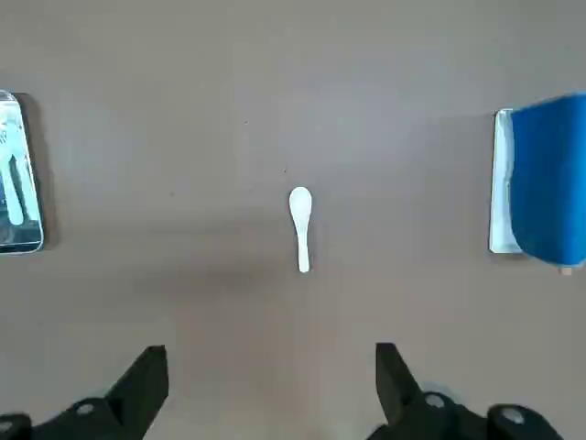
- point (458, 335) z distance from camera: 63 centimetres
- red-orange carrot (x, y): Red-orange carrot not visible
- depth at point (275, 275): 62 centimetres
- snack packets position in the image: Snack packets not found
